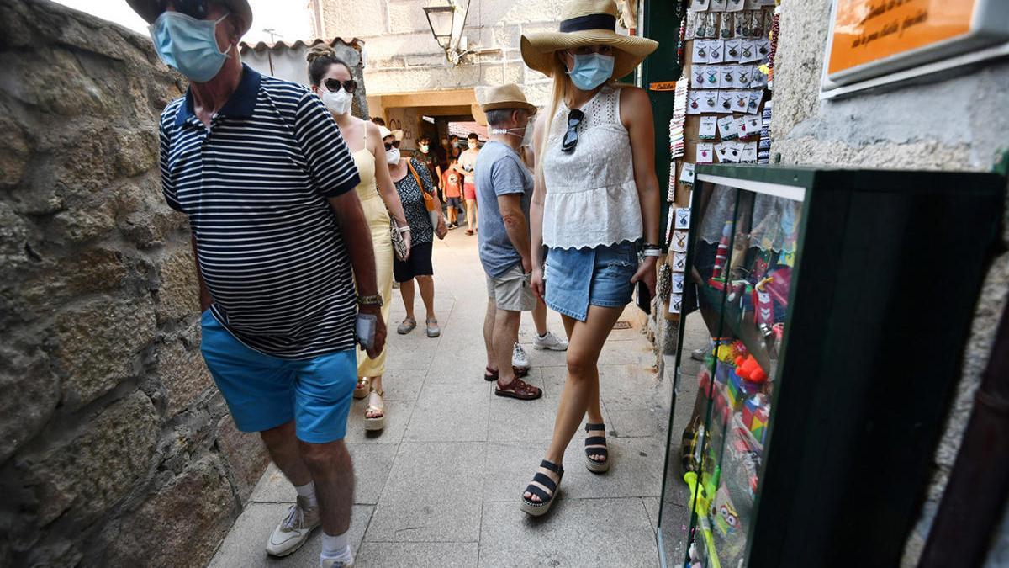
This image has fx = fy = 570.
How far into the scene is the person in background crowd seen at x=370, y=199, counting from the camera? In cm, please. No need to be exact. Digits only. 209
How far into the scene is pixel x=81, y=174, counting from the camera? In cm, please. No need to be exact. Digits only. 124
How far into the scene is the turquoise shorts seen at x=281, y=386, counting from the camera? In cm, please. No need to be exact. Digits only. 145
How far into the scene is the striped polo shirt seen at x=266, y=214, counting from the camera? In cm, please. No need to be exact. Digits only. 123
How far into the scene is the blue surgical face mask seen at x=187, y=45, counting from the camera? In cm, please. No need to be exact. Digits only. 118
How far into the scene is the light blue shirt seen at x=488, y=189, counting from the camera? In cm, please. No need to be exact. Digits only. 216
